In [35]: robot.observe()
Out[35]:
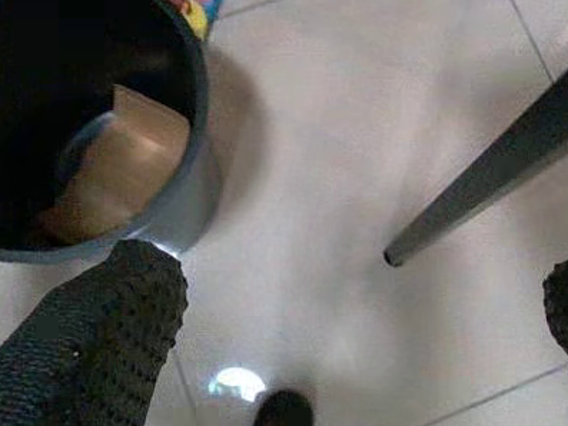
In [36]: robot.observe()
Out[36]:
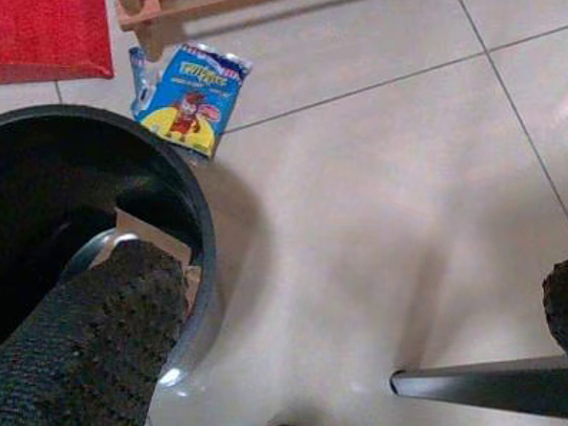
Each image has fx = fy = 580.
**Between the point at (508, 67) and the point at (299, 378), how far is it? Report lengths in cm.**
49.7 cm

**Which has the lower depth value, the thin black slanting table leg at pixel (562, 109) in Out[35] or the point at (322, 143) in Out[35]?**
The thin black slanting table leg at pixel (562, 109) in Out[35]

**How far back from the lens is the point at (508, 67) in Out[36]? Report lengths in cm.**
76.7 cm

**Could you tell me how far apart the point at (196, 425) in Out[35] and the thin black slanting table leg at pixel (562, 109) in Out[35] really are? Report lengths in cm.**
56.7 cm

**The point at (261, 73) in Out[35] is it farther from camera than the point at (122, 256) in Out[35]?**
Yes

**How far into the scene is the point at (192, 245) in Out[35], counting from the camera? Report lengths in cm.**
68.8 cm

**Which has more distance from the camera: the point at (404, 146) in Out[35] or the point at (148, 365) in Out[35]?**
The point at (404, 146) in Out[35]

